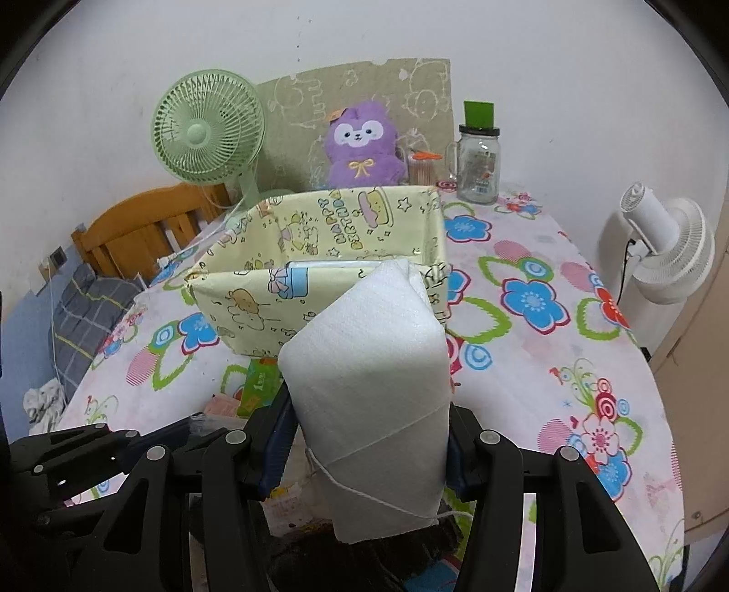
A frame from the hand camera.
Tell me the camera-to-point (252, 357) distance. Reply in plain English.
About 25.5 cm.

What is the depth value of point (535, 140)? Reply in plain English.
43.9 cm or so.

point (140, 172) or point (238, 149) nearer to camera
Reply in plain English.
Point (238, 149) is closer to the camera.

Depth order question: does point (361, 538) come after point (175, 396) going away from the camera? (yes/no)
No

